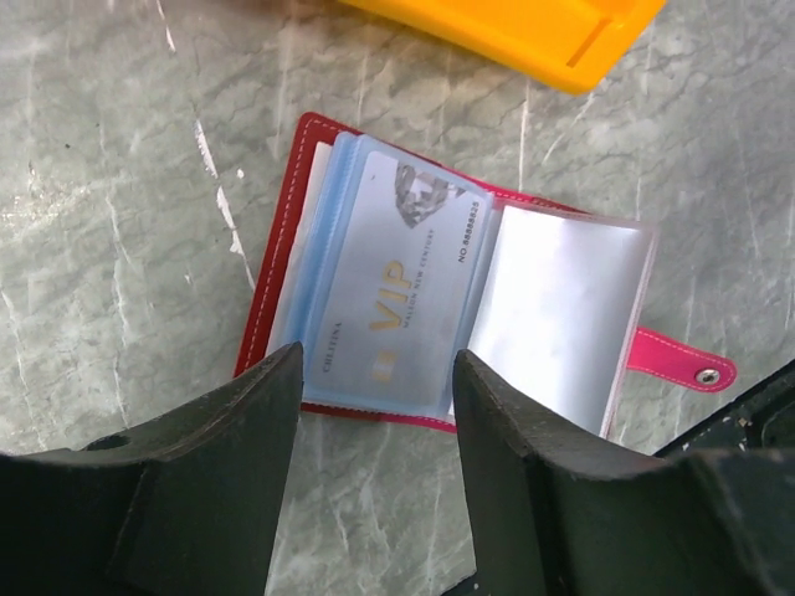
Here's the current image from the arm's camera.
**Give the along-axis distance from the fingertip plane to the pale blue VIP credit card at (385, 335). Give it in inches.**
The pale blue VIP credit card at (385, 335) is 0.9 in ahead.

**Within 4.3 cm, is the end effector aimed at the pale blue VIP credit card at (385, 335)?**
yes

